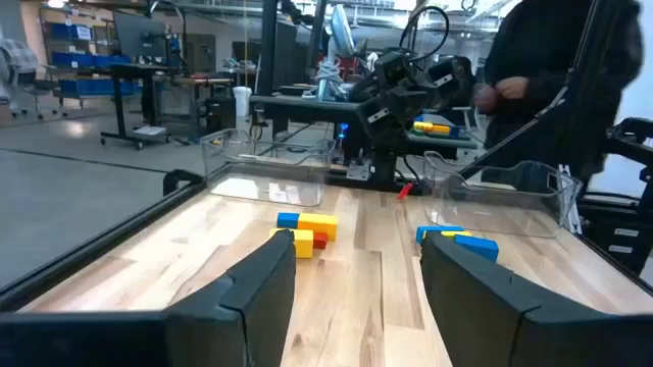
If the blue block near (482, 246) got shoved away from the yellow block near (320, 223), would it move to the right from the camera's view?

Yes.

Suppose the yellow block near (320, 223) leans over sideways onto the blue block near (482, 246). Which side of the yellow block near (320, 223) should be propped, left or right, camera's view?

Right.

